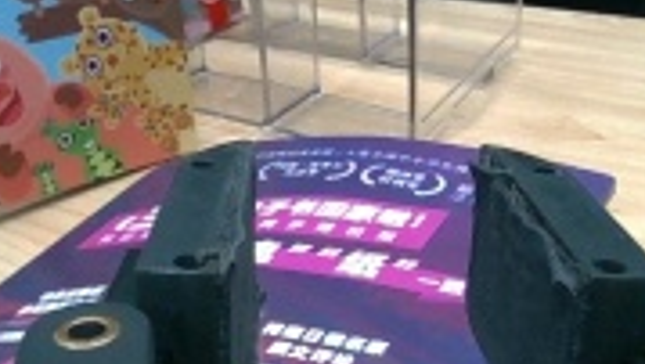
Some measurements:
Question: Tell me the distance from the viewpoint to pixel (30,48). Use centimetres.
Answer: 30.9 centimetres

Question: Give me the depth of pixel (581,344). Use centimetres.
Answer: 7.7 centimetres

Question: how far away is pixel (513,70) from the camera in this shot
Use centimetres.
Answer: 45.2 centimetres

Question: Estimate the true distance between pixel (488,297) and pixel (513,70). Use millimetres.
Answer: 368 millimetres

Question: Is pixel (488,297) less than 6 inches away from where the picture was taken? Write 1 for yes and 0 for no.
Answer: 1

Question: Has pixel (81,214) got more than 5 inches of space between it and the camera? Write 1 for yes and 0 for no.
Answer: 1

